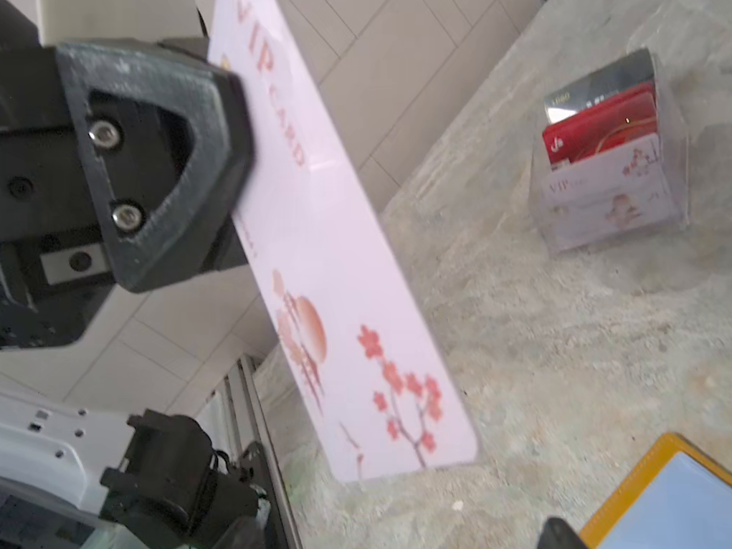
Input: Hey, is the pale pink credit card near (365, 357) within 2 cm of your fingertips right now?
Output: nope
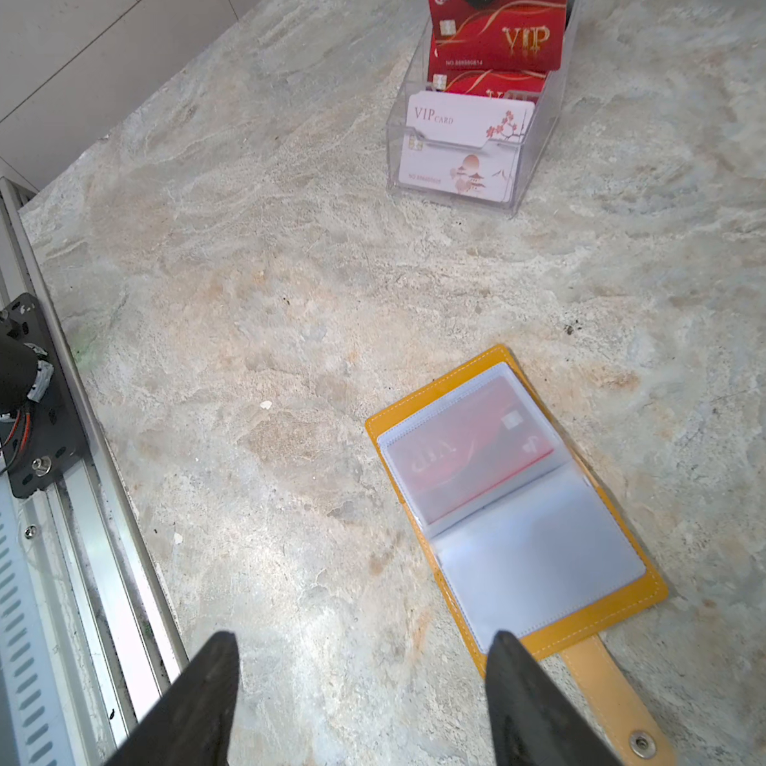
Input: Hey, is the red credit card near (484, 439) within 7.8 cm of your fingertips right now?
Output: nope
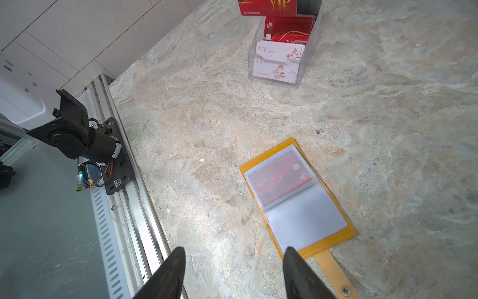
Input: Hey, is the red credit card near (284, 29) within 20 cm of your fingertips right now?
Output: nope
